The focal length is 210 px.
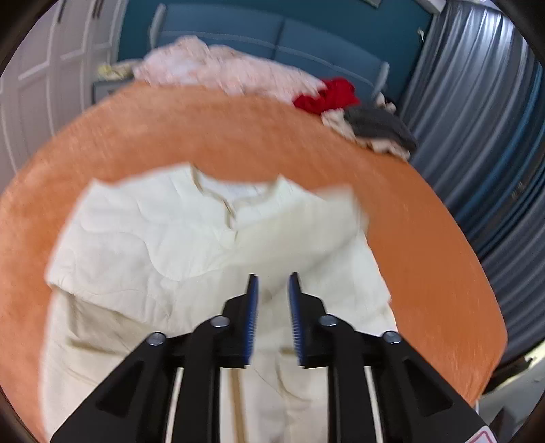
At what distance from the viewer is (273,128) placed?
2.263ft

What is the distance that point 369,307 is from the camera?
279 mm

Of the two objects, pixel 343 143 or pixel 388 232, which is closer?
pixel 388 232

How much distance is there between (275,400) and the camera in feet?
0.563

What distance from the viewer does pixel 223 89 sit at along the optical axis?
89.4 cm

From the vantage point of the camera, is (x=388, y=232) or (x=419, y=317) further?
(x=388, y=232)

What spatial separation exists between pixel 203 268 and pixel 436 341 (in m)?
0.461

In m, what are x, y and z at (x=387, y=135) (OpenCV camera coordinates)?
(0.543, -0.451, 0.839)

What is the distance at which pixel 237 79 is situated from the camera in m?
0.909

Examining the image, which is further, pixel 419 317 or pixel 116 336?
pixel 419 317

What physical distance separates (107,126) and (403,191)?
1071mm

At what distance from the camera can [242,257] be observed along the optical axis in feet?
0.946

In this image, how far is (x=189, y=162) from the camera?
43.0cm

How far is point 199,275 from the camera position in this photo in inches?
9.90

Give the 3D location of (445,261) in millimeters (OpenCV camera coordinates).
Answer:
(536, 101, 496)

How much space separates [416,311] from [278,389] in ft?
1.047

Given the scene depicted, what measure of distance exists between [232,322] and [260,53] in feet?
5.392
